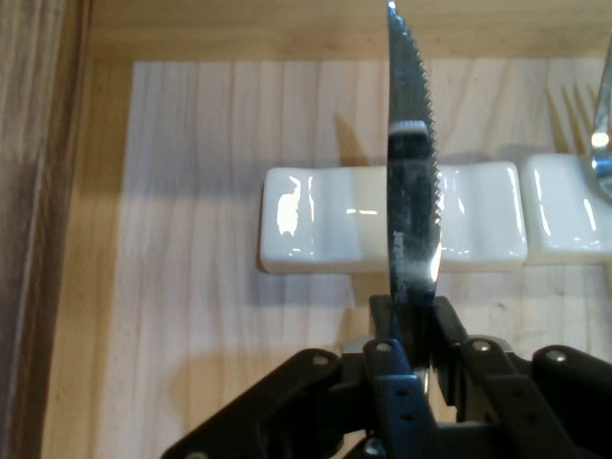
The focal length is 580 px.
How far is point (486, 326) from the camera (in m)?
0.24
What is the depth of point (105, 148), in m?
0.27
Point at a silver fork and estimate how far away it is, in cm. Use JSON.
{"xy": [598, 136], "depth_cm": 22.6}
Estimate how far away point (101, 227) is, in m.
0.26
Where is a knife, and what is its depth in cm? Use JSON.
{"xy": [413, 195], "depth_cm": 17.1}
